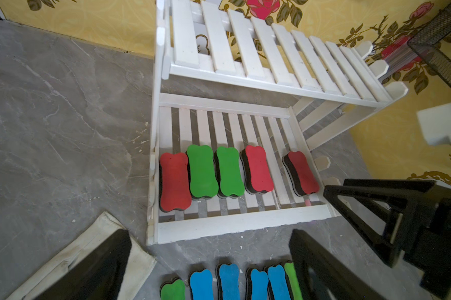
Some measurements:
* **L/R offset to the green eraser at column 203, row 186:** Left by 5mm.
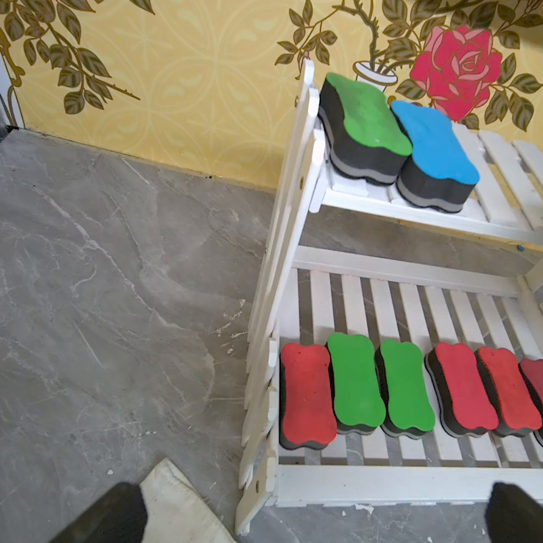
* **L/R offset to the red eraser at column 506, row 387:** Right by 164mm.
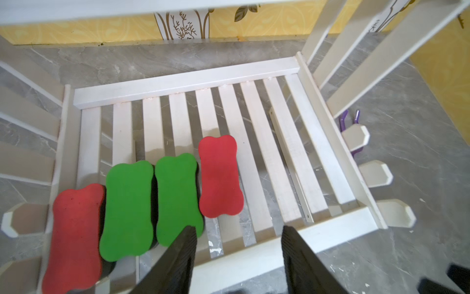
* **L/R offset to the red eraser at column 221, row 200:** Left by 13mm.
